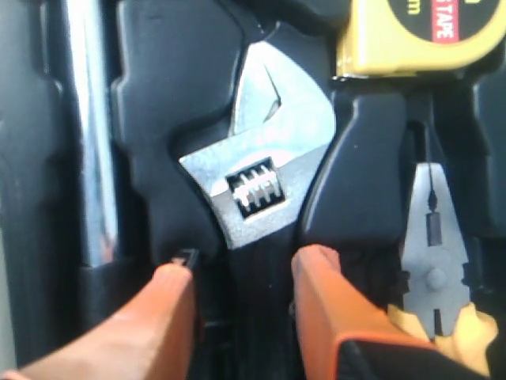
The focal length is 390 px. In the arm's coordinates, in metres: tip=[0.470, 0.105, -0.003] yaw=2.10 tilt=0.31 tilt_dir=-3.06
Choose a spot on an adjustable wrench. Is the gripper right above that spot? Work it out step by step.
Adjustable wrench: at (260, 182)
Spot straight below the gripper: (250, 276)
Offset right in the picture ≈ 0.002 m
Offset up in the picture ≈ 0.030 m
Picture right, in the arm's axes = (cos(yaw), sin(yaw)) = (cos(2.10), sin(2.10)) = (-0.505, 0.863)
Picture up, in the arm's axes = (-sin(yaw), cos(yaw)) = (-0.863, -0.505)
Move = offset right · picture right + offset up · picture up = 0.002 · (-0.505, 0.863) + 0.030 · (-0.863, -0.505) = (-0.027, -0.013) m
Goal = tip + move = (0.470, 0.105) + (-0.027, -0.013) = (0.443, 0.092) m
Distance to move = √((-0.027)² + (-0.013)²) = 0.030 m
Lined up (within 0.02 m)? 0.030 ≥ 0.02, so no
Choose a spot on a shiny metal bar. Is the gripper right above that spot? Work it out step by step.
Shiny metal bar: at (87, 135)
Spot straight below the gripper: (250, 276)
Offset right in the picture ≈ -0.046 m
Offset up in the picture ≈ 0.042 m
Picture right, in the arm's axes = (cos(yaw), sin(yaw)) = (cos(2.10), sin(2.10)) = (-0.505, 0.863)
Picture up, in the arm's axes = (-sin(yaw), cos(yaw)) = (-0.863, -0.505)
Move = offset right · picture right + offset up · picture up = -0.046 · (-0.505, 0.863) + 0.042 · (-0.863, -0.505) = (-0.013, -0.061) m
Goal = tip + move = (0.470, 0.105) + (-0.013, -0.061) = (0.457, 0.044) m
Distance to move = √((-0.013)² + (-0.061)²) = 0.062 m
Lined up (within 0.02 m)? 0.062 ≥ 0.02, so no
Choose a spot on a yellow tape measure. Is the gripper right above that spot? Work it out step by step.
Yellow tape measure: at (419, 32)
Spot straight below the gripper: (250, 276)
Offset right in the picture ≈ 0.047 m
Offset up in the picture ≈ 0.074 m
Picture right, in the arm's axes = (cos(yaw), sin(yaw)) = (cos(2.10), sin(2.10)) = (-0.505, 0.863)
Picture up, in the arm's axes = (-sin(yaw), cos(yaw)) = (-0.863, -0.505)
Move = offset right · picture right + offset up · picture up = 0.047 · (-0.505, 0.863) + 0.074 · (-0.863, -0.505) = (-0.088, 0.003) m
Goal = tip + move = (0.470, 0.105) + (-0.088, 0.003) = (0.382, 0.108) m
Distance to move = √((-0.088)² + 0.003²) = 0.088 m
Lined up (within 0.02 m)? 0.088 ≥ 0.02, so no
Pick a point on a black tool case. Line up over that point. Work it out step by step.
Black tool case: at (158, 95)
Spot straight below the gripper: (250, 276)
Offset right in the picture ≈ -0.027 m
Offset up in the picture ≈ 0.054 m
Picture right, in the arm's axes = (cos(yaw), sin(yaw)) = (cos(2.10), sin(2.10)) = (-0.505, 0.863)
Picture up, in the arm's axes = (-sin(yaw), cos(yaw)) = (-0.863, -0.505)
Move = offset right · picture right + offset up · picture up = -0.027 · (-0.505, 0.863) + 0.054 · (-0.863, -0.505) = (-0.033, -0.051) m
Goal = tip + move = (0.470, 0.105) + (-0.033, -0.051) = (0.437, 0.054) m
Distance to move = √((-0.033)² + (-0.051)²) = 0.061 m
Lined up to begin with (within 0.02 m)? 0.061 ≥ 0.02, so no
